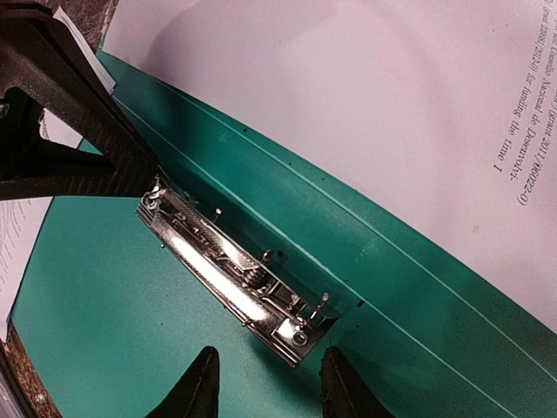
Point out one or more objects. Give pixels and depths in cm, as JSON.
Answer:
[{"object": "folder", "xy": [104, 348], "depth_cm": 13.5}]

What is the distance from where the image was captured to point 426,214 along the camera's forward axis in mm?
85

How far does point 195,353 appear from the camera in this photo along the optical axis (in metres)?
0.11

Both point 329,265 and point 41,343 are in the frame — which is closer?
point 329,265

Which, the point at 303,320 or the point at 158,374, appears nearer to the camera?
the point at 303,320

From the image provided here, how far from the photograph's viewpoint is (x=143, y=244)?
0.411ft

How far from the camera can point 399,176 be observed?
0.09 m

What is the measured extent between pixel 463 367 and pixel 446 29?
4.71 inches

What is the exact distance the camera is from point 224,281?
0.10 meters

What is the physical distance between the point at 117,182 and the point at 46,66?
0.05 m

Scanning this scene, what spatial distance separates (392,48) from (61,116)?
115 millimetres

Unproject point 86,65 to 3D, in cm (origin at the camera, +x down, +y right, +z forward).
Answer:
(-5.3, -6.7, 8.6)

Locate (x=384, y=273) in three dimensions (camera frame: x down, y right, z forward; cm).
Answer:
(2.0, 3.6, 8.8)

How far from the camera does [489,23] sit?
77mm

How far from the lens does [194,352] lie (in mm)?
111

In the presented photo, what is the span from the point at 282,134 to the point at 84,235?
122 mm

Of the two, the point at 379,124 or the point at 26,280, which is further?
the point at 26,280

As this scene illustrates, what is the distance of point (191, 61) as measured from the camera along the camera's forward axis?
0.12 m
